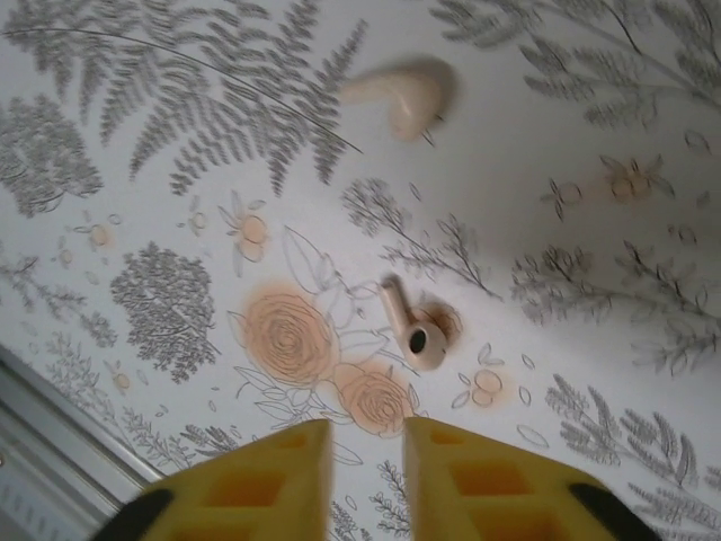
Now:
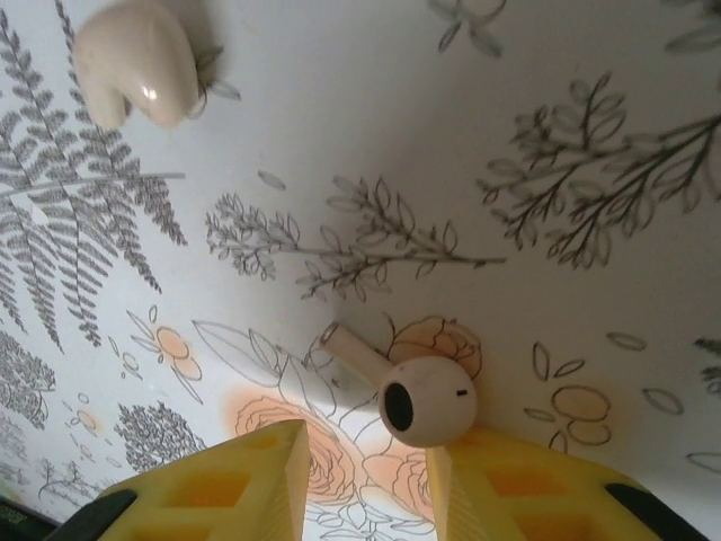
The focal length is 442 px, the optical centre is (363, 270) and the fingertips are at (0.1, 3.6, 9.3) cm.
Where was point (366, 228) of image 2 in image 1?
[447, 245]
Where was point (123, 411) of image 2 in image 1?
[150, 248]
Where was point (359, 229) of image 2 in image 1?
[443, 243]
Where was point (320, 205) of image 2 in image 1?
[432, 220]
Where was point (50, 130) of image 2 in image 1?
[284, 62]
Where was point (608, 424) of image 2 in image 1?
[494, 397]
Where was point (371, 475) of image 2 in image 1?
[335, 375]
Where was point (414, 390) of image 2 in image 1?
[429, 335]
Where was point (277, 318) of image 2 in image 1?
[352, 257]
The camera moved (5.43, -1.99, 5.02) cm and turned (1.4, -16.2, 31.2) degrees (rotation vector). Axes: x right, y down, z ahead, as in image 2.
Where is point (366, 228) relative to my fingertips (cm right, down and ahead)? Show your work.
Match in image 1: (447, 245)
Lens distortion: small
Without the rotation = (447, 245) rotated by (-1.4, 16.2, -31.2) degrees = (555, 175)
Shift in x = 555 − 366 = 189 px
Pixels from centre = 555 − 363 = 192 px
Depth = (focal length × move right − pixels from centre × move ahead) / shift = (442 × 5.43 − 192 × 5.02) / 189 = (2400.06 − 963.84) / 189 = 1436.22 / 189 = 7.6 cm
Right of the camera = (x − centre x) × depth / focal length = (366 − 363) × 7.6 / 442 = 0.1 cm
Down from the camera = (y − centre y) × depth / focal length = (228 − 270) × 7.6 / 442 = -0.7 cm
From the fingertips = (right, down, depth) − fingertips = (0.1, -0.7, 7.6) − (0.1, 3.6, 9.3) = (0.0, -4.3, -1.7) cm
If I closed now, would that point be between the fingertips? no
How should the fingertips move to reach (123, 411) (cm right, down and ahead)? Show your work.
Match in image 1: (150, 248)
Lens distortion: small
Without the rotation = (150, 248) rotated by (-1.4, 16.2, -31.2) degrees = (303, 332)
Shift in x = 303 − 123 = 180 px
Pixels from centre = 303 − 363 = -60 px
Depth = (focal length × move right − pixels from centre × move ahead) / shift = (442 × 5.43 − (-60) × 5.02) / 180 = (2400.06 − (-301.2)) / 180 = 2701.26 / 180 = 15.0 cm
Right of the camera ≈ -8.3 cm
Down from the camera ≈ 4.9 cm
From the fingertips = (right, down, depth) − fingertips = (-8.3, 4.9, 15.0) − (0.1, 3.6, 9.3) = (-8.4, 1.3, 5.7) cm
If I closed now, would that point be between the fingertips? no
